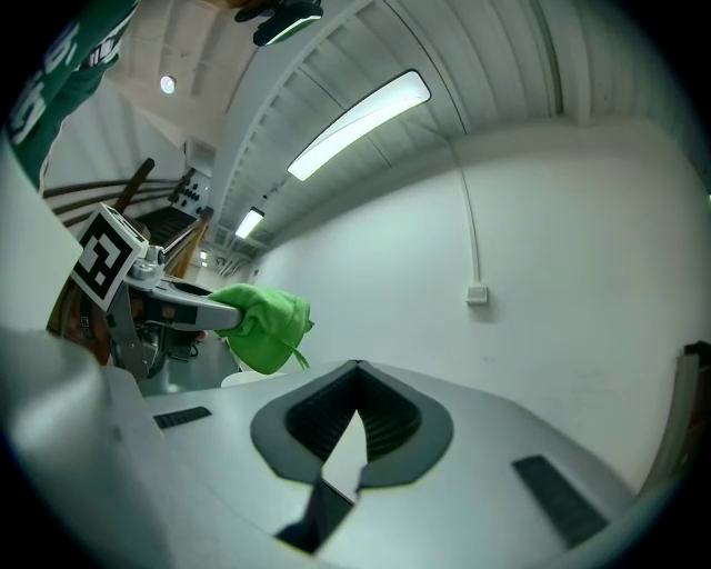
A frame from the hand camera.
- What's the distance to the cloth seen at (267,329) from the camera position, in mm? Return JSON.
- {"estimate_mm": 191}
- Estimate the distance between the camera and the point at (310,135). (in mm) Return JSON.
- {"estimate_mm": 1121}
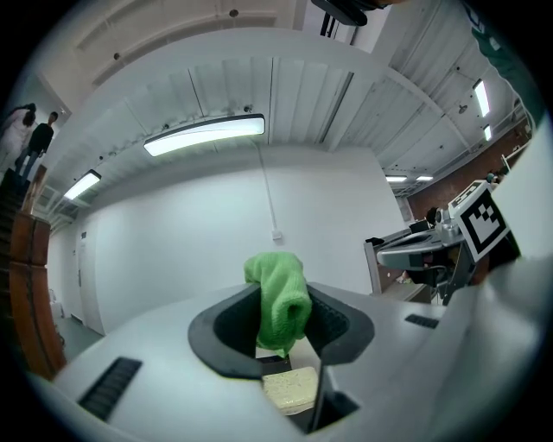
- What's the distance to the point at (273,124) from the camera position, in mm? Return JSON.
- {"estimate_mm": 1346}
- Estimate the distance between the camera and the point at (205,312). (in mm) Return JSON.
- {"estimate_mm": 58}
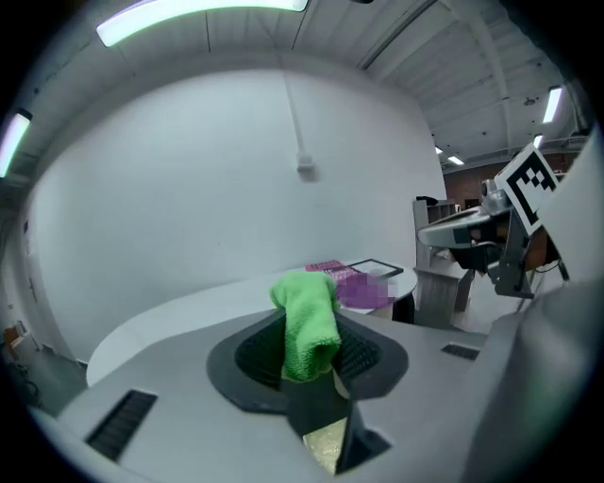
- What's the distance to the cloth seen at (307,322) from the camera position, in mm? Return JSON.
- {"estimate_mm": 92}
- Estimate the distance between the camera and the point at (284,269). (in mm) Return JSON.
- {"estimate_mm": 748}
